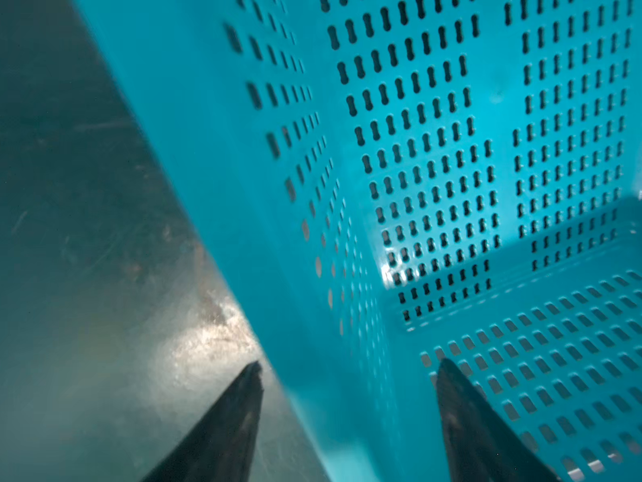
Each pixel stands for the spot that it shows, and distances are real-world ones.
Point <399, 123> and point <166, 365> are 204 mm apart.
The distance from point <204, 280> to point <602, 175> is 263 mm.
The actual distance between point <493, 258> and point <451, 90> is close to 108 mm.
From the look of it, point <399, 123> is 140 mm from the camera.
